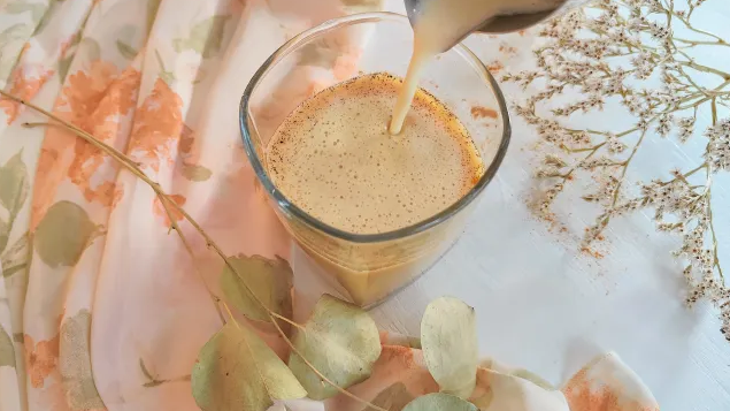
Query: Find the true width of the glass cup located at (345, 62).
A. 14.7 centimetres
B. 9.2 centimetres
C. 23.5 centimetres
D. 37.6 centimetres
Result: B
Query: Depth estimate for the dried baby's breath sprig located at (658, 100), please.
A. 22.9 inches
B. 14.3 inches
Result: B
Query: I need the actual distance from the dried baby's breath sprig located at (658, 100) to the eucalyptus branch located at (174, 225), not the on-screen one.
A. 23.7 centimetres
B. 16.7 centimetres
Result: B
